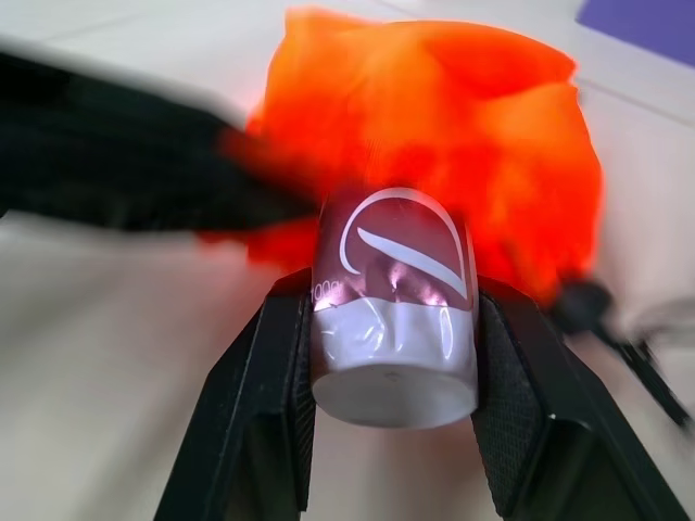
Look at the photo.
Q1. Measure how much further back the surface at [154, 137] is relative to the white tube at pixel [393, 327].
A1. 2.0 centimeters.

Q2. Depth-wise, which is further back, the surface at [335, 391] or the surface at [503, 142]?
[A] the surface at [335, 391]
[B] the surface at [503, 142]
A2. B

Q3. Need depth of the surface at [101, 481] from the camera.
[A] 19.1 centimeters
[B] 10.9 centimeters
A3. B

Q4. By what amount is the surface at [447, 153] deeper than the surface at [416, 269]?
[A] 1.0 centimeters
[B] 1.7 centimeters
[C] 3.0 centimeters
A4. C

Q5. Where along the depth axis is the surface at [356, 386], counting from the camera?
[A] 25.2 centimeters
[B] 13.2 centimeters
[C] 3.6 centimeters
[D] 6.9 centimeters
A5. D

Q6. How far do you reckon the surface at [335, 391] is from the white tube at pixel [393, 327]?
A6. 1.5 centimeters.

